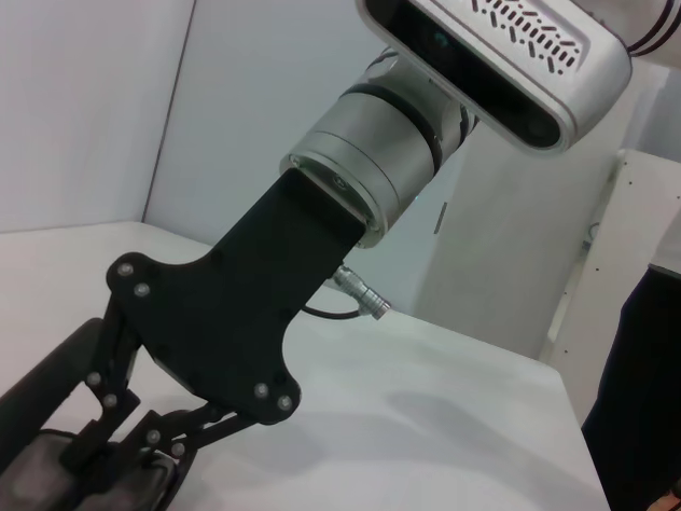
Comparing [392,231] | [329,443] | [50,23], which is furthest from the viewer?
[392,231]

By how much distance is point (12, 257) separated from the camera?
60.4 cm

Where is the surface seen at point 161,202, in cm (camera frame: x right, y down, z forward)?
(-24.9, -7.4, 91.2)

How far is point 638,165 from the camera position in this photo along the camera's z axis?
1.72m

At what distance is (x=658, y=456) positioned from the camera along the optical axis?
984 mm

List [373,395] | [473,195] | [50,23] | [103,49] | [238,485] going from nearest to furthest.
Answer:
[238,485] < [373,395] < [50,23] < [103,49] < [473,195]

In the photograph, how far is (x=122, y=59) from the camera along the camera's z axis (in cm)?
75.2

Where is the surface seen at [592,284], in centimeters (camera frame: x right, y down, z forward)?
(67.2, 7.7, 177.3)

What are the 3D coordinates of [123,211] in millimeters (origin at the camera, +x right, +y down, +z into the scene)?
(-286, -57, 865)

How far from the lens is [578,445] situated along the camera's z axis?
1.880ft

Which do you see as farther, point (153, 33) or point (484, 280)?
point (484, 280)

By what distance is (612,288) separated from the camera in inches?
69.00

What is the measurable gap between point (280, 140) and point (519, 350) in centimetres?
122.4

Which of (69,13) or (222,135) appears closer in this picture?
(69,13)

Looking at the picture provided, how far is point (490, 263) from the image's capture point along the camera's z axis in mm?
1765

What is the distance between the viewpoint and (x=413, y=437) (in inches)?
19.10

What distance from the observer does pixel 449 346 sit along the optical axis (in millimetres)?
766

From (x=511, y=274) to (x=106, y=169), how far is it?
4.110 feet

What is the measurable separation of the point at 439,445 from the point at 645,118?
9.940 feet

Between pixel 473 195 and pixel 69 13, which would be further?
pixel 473 195

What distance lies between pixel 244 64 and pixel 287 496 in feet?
2.10

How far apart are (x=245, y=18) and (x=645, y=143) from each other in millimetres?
2728

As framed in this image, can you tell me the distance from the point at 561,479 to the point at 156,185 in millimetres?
648
